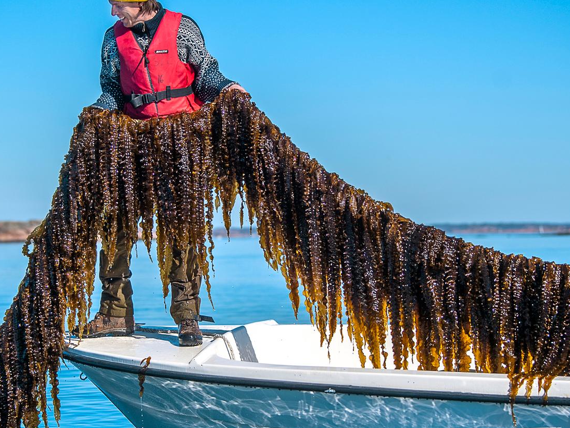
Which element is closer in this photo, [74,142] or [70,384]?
[74,142]

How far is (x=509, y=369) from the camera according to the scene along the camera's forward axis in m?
5.56

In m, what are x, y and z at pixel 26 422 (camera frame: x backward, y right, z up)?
(-6.29, -1.87, -1.50)

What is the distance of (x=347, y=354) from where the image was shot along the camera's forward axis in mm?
7542

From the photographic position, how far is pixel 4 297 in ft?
82.7

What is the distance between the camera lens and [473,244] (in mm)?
6080

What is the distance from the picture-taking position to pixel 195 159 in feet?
19.9

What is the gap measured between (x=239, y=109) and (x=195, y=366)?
1777 mm

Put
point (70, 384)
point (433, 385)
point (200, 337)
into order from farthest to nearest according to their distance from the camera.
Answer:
point (70, 384)
point (200, 337)
point (433, 385)

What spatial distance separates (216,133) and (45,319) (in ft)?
5.95

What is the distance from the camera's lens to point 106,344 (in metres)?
6.56

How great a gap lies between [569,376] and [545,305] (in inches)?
18.1

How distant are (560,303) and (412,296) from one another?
3.07 ft

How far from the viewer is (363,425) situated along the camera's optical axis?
5.72m

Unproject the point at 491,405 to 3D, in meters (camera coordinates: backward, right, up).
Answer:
(-5.45, 1.27, -1.18)

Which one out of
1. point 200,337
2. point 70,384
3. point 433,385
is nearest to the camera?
point 433,385

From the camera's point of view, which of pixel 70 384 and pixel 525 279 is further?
pixel 70 384

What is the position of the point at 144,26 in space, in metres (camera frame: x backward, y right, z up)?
(-6.41, -1.02, 1.36)

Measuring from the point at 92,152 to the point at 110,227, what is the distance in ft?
1.78

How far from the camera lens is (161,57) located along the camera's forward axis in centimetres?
643

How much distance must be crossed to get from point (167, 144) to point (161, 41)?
2.68ft

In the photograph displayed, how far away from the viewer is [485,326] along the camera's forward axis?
5785mm

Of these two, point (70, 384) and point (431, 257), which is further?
point (70, 384)
